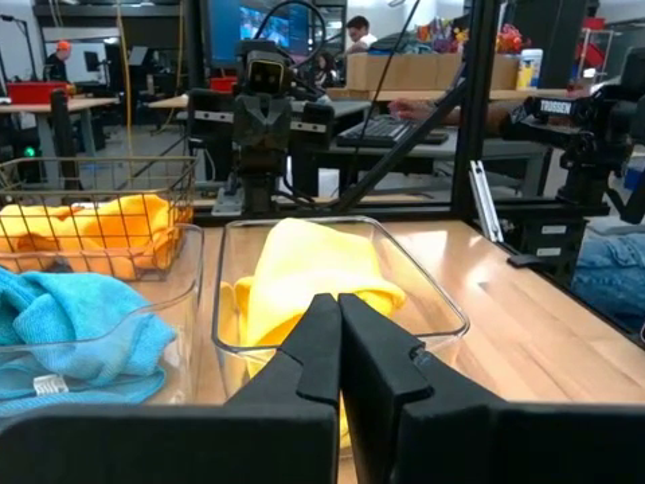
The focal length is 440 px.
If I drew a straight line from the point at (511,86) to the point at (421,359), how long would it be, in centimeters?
It's about 283.6 cm.
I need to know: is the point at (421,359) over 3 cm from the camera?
yep
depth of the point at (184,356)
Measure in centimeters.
Around 39.9 cm.
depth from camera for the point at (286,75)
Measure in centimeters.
Maybe 56.8 cm.
